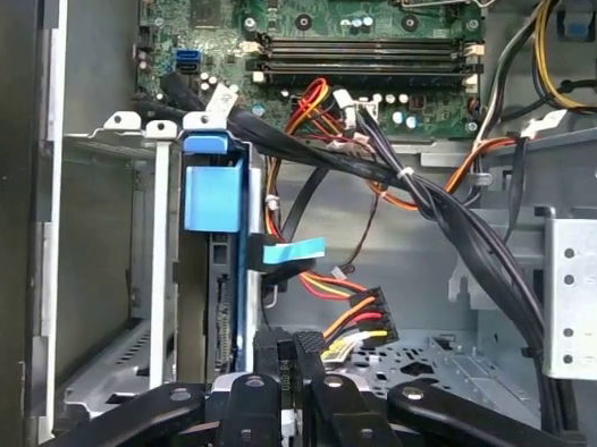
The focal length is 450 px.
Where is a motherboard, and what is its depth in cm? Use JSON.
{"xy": [263, 5], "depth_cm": 32.2}
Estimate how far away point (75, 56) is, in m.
0.225
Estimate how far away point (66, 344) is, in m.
0.216
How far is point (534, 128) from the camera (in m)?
0.240
